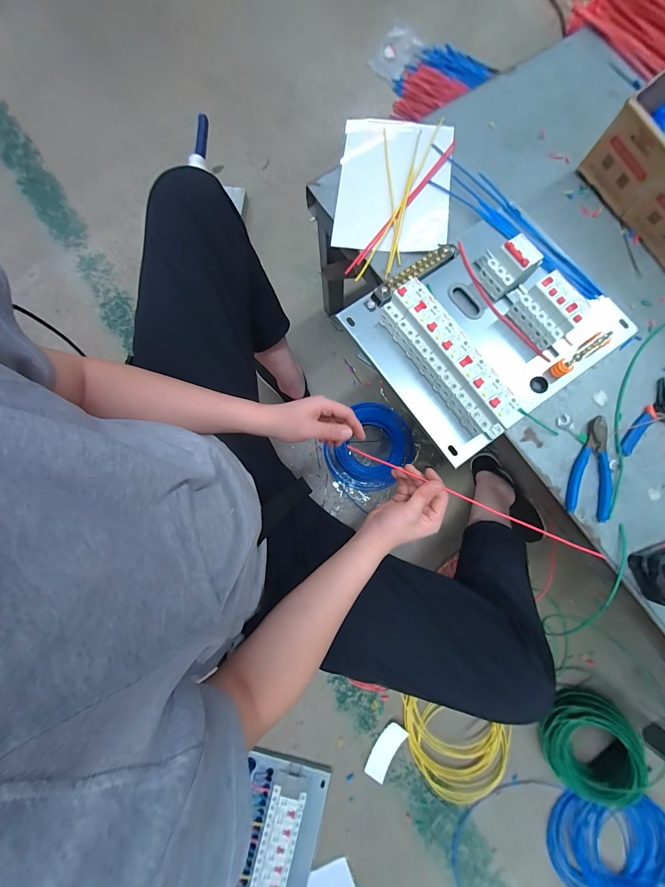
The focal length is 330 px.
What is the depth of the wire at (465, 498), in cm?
47.1
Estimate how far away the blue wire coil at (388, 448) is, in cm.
96.1
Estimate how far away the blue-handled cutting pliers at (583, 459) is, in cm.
52.7
